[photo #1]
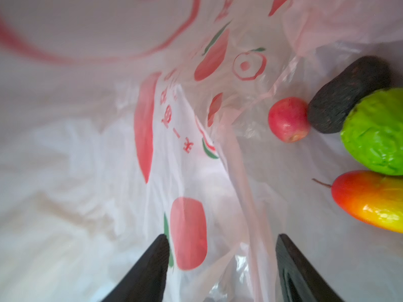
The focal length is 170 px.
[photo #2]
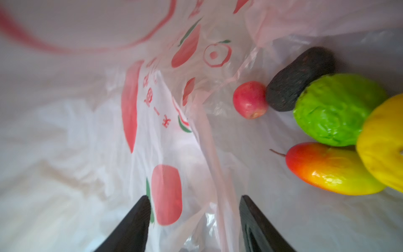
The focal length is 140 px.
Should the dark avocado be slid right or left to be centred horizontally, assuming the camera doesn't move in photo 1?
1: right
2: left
2
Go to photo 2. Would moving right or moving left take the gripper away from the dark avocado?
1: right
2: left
2
